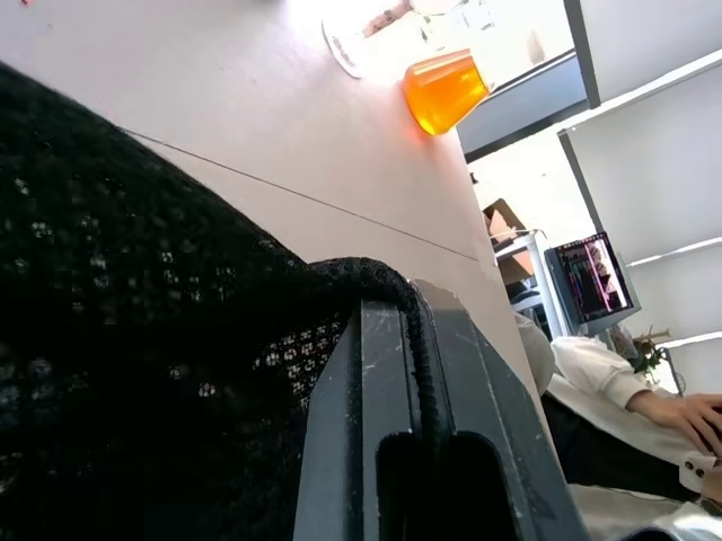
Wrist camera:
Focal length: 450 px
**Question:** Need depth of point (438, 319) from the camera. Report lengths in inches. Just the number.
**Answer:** 2.7

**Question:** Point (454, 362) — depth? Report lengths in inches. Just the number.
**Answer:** 2.4

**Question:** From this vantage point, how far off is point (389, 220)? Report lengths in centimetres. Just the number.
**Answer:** 40.7

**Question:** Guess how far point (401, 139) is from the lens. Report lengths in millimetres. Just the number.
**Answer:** 507

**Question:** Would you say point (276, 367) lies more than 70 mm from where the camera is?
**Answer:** Yes.

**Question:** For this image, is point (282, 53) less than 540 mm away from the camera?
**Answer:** Yes.

